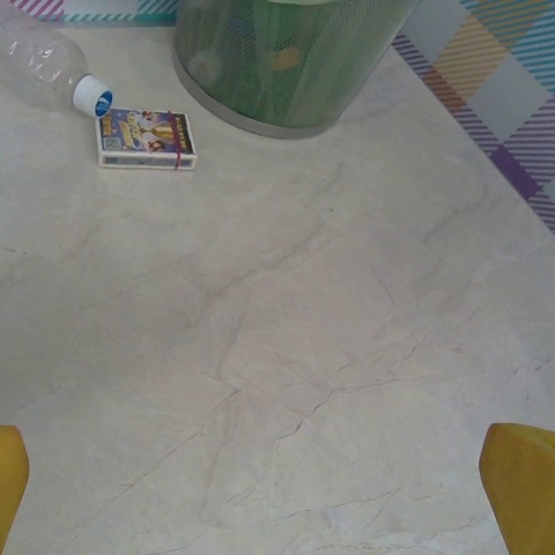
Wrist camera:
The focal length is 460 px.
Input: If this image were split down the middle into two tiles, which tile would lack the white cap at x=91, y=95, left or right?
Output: right
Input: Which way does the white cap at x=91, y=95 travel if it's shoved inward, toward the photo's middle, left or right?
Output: right
